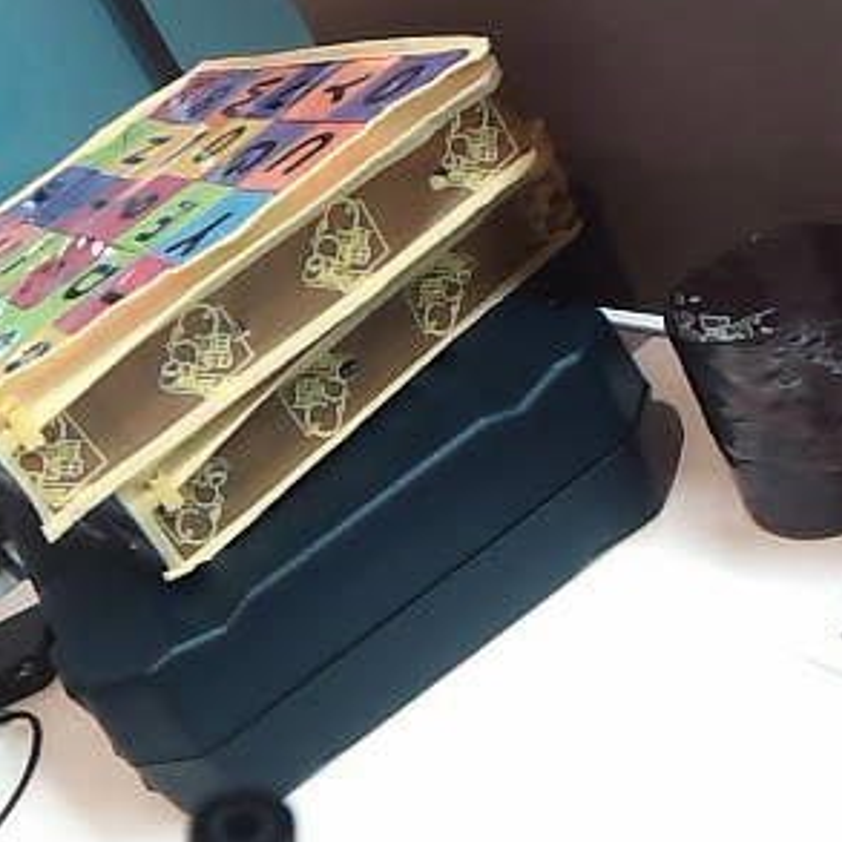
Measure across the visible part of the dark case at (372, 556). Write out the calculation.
Actual size ~ 28.8 cm
Endpoints: (73, 693), (673, 420)
Apparent size = sqrt((673 - 73)**2 + (693 - 420)**2) = 659 px
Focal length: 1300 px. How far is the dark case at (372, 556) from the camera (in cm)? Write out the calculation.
Distance = focal length * actual size / apparent size = 1300 * 28.8 / 659 = 56.8 cm
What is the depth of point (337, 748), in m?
0.550
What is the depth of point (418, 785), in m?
0.517
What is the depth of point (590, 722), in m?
0.498
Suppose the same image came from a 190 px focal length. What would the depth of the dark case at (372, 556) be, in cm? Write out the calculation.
Distance = focal length * actual size / apparent size = 190 * 28.8 / 659 = 8.3 cm
